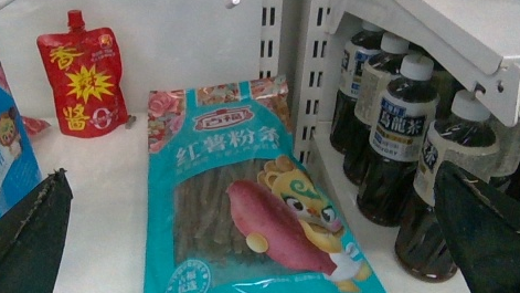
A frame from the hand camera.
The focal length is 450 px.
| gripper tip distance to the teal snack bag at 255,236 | 31.3 cm |
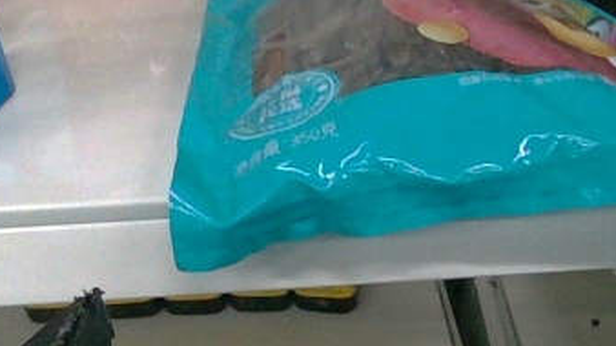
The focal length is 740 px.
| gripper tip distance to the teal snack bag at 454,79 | 16.7 cm |
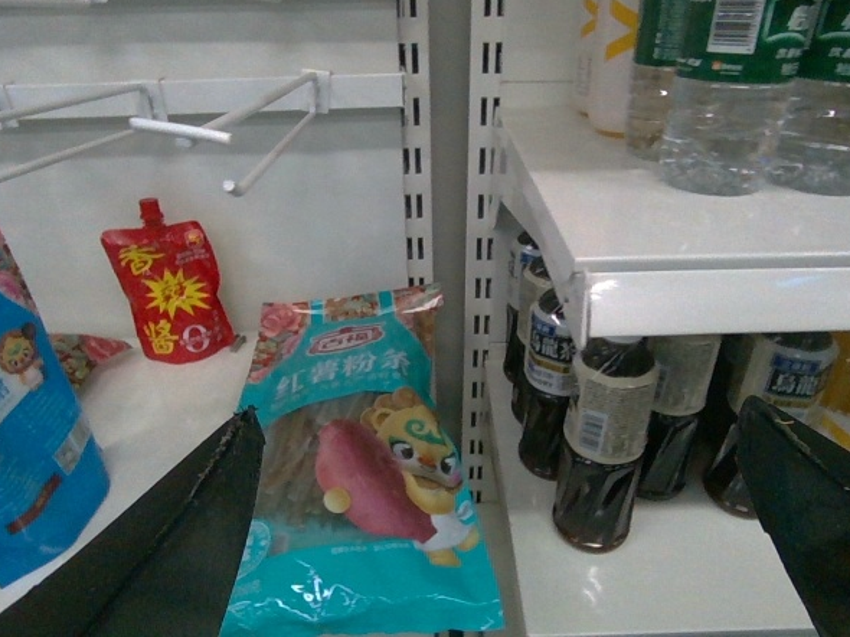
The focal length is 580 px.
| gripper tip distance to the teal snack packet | 32.2 cm |
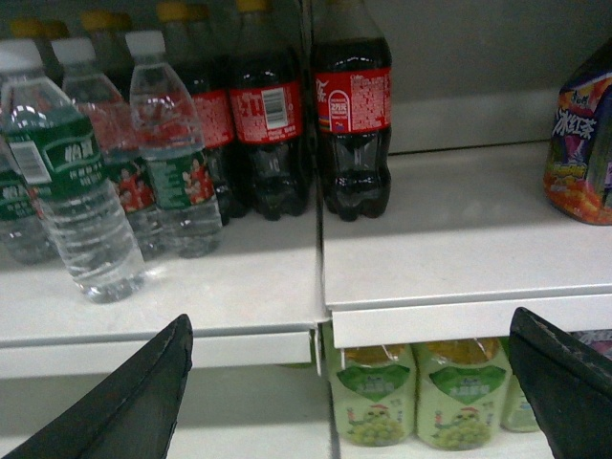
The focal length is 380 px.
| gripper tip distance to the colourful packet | 37.9 cm |
